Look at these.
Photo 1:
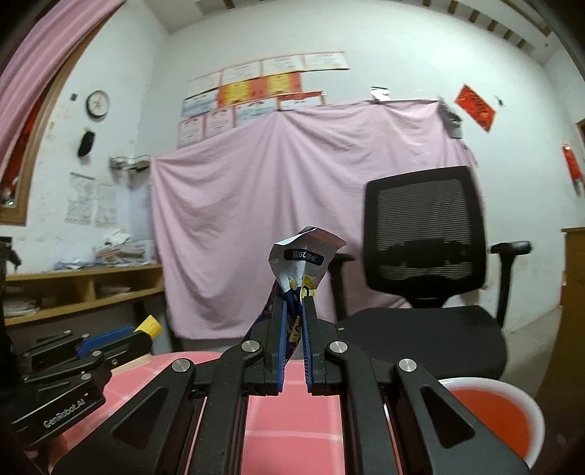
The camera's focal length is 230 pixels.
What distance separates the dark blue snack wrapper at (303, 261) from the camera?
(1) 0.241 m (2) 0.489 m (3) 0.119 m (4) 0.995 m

3

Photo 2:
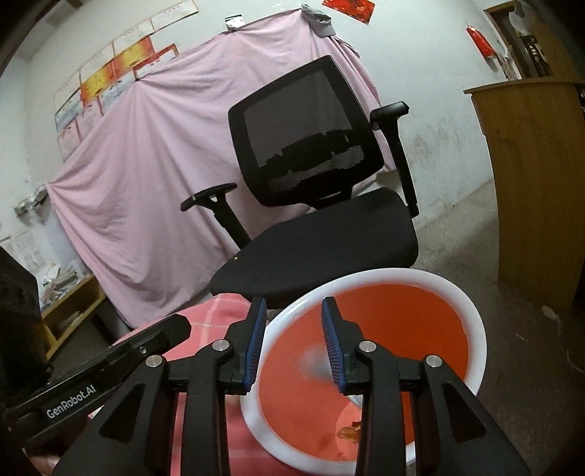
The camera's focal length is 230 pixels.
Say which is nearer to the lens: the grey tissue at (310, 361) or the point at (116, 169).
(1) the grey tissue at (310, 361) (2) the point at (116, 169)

1

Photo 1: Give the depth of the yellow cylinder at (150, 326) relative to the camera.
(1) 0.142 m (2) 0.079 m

1

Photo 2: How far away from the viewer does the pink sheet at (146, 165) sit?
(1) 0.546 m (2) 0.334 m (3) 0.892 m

3

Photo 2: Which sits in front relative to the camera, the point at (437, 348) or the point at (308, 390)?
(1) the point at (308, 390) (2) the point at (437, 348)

2

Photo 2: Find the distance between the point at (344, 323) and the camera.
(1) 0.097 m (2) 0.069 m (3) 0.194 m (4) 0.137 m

1

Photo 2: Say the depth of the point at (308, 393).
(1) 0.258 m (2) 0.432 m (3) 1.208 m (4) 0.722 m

1

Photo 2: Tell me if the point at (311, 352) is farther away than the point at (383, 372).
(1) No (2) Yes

2

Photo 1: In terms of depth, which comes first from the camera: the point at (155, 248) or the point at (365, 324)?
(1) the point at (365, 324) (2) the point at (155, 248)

1

